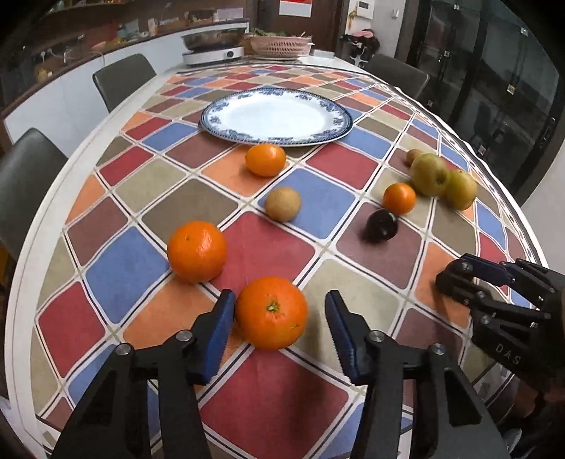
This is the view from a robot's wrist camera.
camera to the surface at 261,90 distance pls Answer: 33.0 centimetres.
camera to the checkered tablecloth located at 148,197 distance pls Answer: 18.5 centimetres.
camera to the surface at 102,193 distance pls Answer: 18.9 centimetres.
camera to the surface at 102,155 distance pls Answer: 23.5 centimetres.
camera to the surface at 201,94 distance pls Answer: 35.6 centimetres.
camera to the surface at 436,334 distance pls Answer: 12.4 centimetres.
